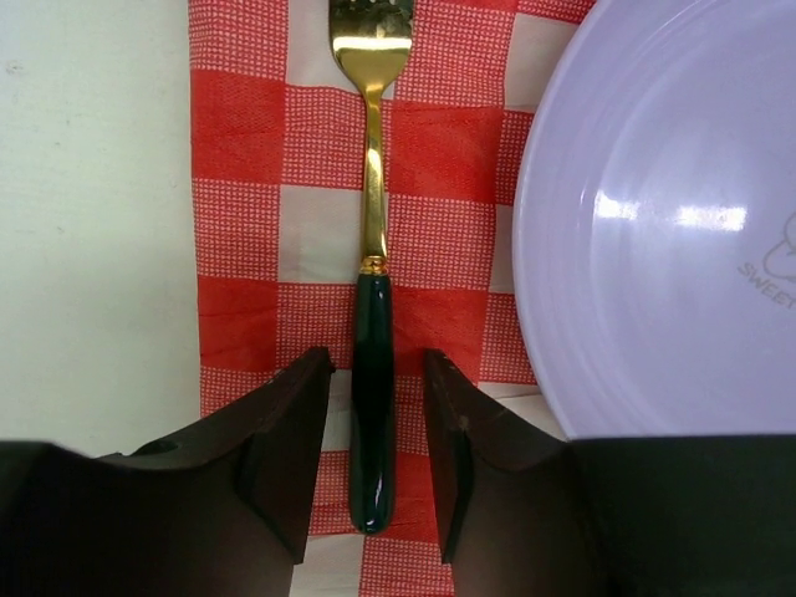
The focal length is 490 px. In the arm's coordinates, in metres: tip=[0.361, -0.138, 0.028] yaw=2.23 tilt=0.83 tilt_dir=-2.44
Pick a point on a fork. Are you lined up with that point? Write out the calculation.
Fork: at (373, 373)
Spot straight below the gripper: (382, 358)
Offset right in the picture ~ -0.001 m
Offset up in the picture ~ -0.003 m
Picture right, in the arm's axes = (cos(yaw), sin(yaw)) = (cos(2.23), sin(2.23)) = (-0.612, 0.790)
Picture up, in the arm's axes = (-sin(yaw), cos(yaw)) = (-0.790, -0.612)
Move = offset right * picture right + offset up * picture up = -0.001 * (-0.612, 0.790) + (-0.003) * (-0.790, -0.612) = (0.003, 0.001) m
New position = tip + move = (0.361, -0.138) + (0.003, 0.001) = (0.364, -0.137) m
Length of the move = sqrt(0.003**2 + 0.001**2) = 0.003 m
Lined up (within 0.02 m)? 0.003 < 0.02, so yes
